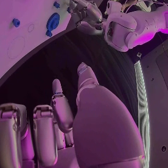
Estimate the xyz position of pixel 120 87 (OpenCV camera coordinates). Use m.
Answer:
(0.588, 0.031, 1.247)

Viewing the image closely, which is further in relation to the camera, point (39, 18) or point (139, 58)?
point (139, 58)

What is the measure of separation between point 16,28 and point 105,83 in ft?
3.169

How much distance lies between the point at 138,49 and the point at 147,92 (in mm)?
1216

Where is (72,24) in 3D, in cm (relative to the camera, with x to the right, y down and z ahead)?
(-7.0, -30.2, 47.6)

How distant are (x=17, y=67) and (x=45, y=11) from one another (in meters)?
0.191

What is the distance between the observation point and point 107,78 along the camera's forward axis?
107.3 centimetres

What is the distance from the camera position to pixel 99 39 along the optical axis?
138.8cm

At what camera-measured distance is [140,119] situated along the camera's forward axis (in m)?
1.315

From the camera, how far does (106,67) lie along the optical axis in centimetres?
115.2

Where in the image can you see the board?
(3, 7)

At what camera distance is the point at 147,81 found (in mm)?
1655

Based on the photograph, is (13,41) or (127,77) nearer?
(13,41)

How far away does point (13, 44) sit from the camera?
16.8 cm

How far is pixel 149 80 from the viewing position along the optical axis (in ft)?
5.211

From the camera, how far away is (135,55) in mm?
2282

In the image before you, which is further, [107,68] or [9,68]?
[107,68]

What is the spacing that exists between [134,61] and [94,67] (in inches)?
83.55
